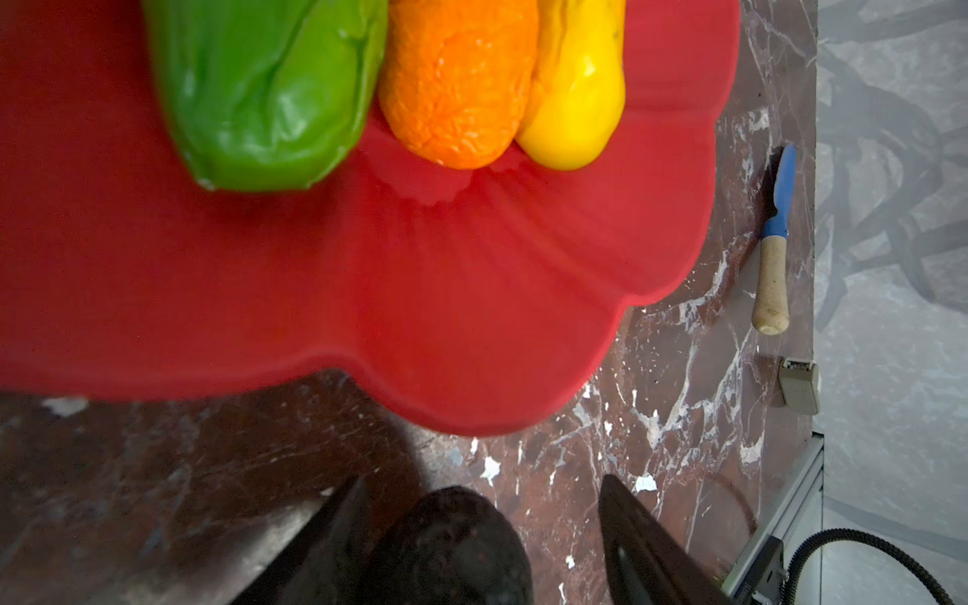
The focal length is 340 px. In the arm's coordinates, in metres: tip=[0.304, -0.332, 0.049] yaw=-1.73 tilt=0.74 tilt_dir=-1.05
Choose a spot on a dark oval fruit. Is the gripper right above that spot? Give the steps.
Dark oval fruit: pixel (450, 545)
Where the gripper would land: (479, 497)
Error right in the picture: about -0.014 m
Error up in the picture: about -0.002 m
Picture right, in the arm's axes = (cos(yaw), sin(yaw)) = (cos(-1.73), sin(-1.73)) = (-0.159, -0.987)
Picture up, in the arm's axes = (-sin(yaw), cos(yaw)) = (0.987, -0.159)
Move = error right * picture right + error up * picture up = -0.014 * (-0.159, -0.987) + (-0.002) * (0.987, -0.159) = (0.000, 0.014) m
Goal = tip + move = (0.304, -0.332) + (0.000, 0.014) = (0.304, -0.318) m
Length of the move = sqrt(0.000^2 + 0.014^2) = 0.014 m
Lined up (within 0.02 m)? 0.014 < 0.02, so yes
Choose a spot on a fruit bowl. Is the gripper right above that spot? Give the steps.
Fruit bowl: pixel (472, 324)
Where the gripper would land: (479, 497)
Error right in the picture: about 0.000 m
Error up in the picture: about 0.045 m
Picture right, in the arm's axes = (cos(yaw), sin(yaw)) = (cos(-1.73), sin(-1.73)) = (-0.159, -0.987)
Picture up, in the arm's axes = (-sin(yaw), cos(yaw)) = (0.987, -0.159)
Move = error right * picture right + error up * picture up = 0.000 * (-0.159, -0.987) + 0.045 * (0.987, -0.159) = (0.044, -0.007) m
Goal = tip + move = (0.304, -0.332) + (0.044, -0.007) = (0.348, -0.339) m
Length of the move = sqrt(0.044^2 + (-0.007)^2) = 0.045 m
Lined up (within 0.02 m)? 0.045 >= 0.02, so no
